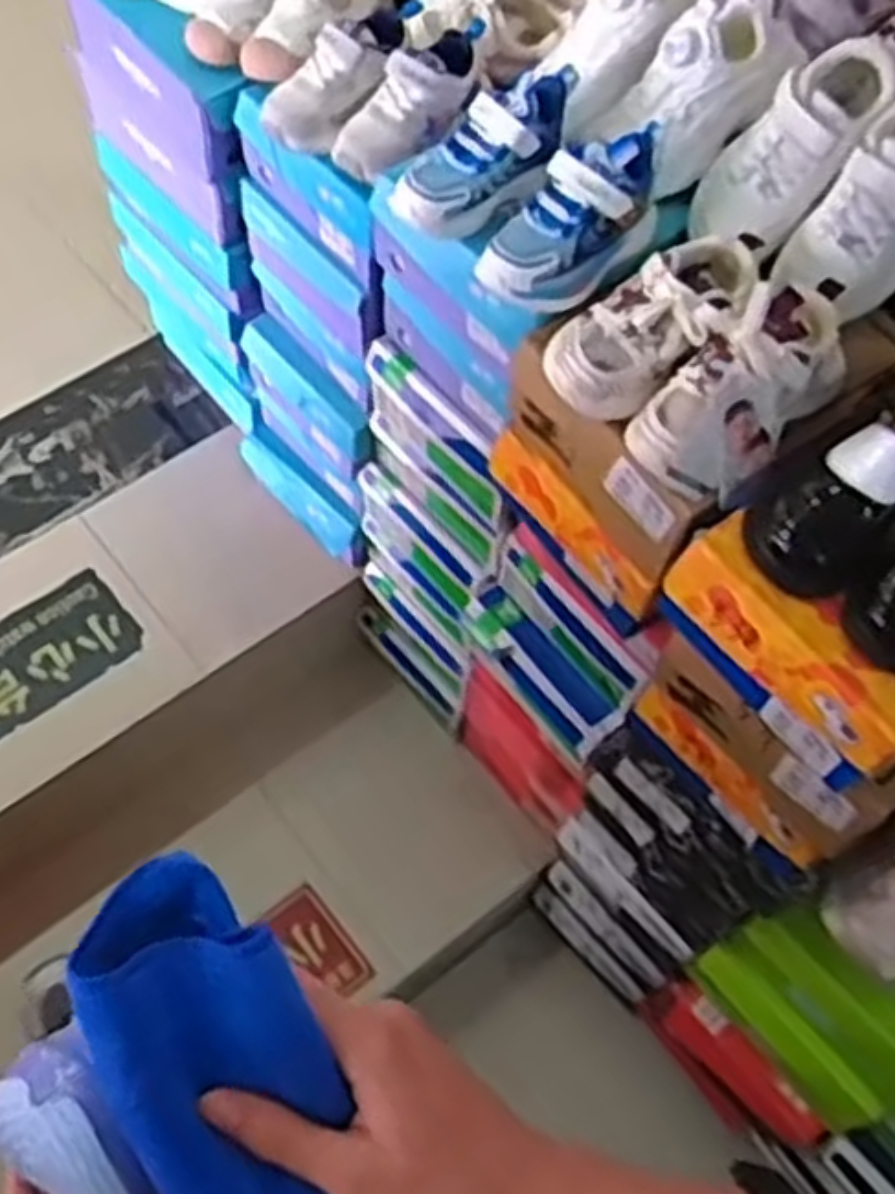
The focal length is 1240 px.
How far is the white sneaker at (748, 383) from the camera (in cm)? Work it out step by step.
Edges: (833, 304), (658, 482)
Physical size across the view ≈ 16.6 cm
Size in pixels = √((833 − 658)² + (482 − 304)²) = 250 px
Depth = focal length × physical size / size in pixels = 1240 × 16.6 / 250 = 82.3 cm
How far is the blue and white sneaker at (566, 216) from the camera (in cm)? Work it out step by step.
Edges: (657, 124), (520, 304)
Physical size across the view ≈ 16.5 cm
Size in pixels = √((657 − 520)² + (304 − 124)²) = 226 px
Depth = focal length × physical size / size in pixels = 1240 × 16.5 / 226 = 90.5 cm
